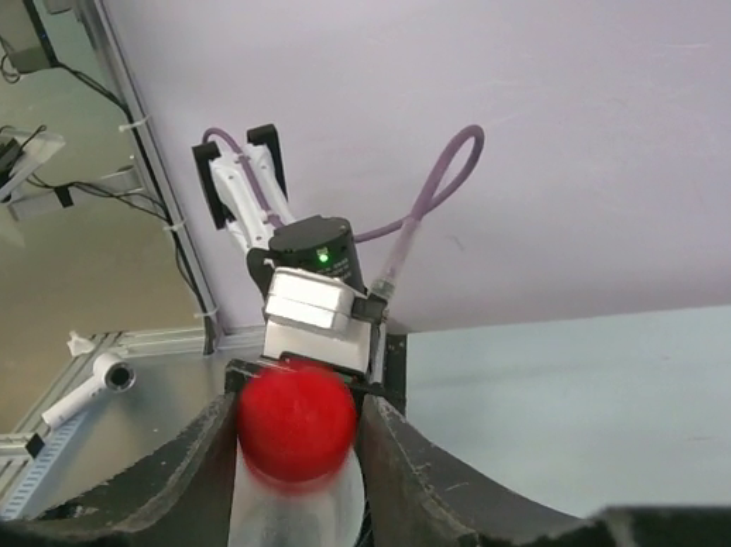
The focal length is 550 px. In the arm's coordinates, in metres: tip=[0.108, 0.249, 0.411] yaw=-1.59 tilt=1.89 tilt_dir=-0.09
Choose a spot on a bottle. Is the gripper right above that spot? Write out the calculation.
Bottle: at (288, 525)
Where the gripper would land: (300, 404)
Error right in the image ≈ -0.014 m
Error up in the image ≈ 0.001 m
Image right, in the arm's axes = (cos(yaw), sin(yaw)) = (cos(-1.59), sin(-1.59)) = (-0.019, -1.000)
Image up, in the arm's axes = (-sin(yaw), cos(yaw)) = (1.000, -0.019)
Move = error right × image right + error up × image up = -0.014 × (-0.019, -1.000) + 0.001 × (1.000, -0.019) = (0.001, 0.014) m
New position = tip + move = (0.108, 0.249) + (0.001, 0.014) = (0.109, 0.263) m
Length of the move = √(0.001² + 0.014²) = 0.014 m
Lined up (within 0.02 m)? 0.014 < 0.02, so yes
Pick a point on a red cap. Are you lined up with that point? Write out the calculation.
Red cap: at (297, 412)
Where the gripper would land: (300, 404)
Error right in the image ≈ 0.000 m
Error up in the image ≈ -0.009 m
Image right, in the arm's axes = (cos(yaw), sin(yaw)) = (cos(-1.59), sin(-1.59)) = (-0.019, -1.000)
Image up, in the arm's axes = (-sin(yaw), cos(yaw)) = (1.000, -0.019)
Move = error right × image right + error up × image up = 0.000 × (-0.019, -1.000) + (-0.009) × (1.000, -0.019) = (-0.009, 0.000) m
New position = tip + move = (0.108, 0.249) + (-0.009, 0.000) = (0.099, 0.249) m
Length of the move = √((-0.009)² + 0.000²) = 0.009 m
Lined up (within 0.02 m)? 0.009 < 0.02, so yes
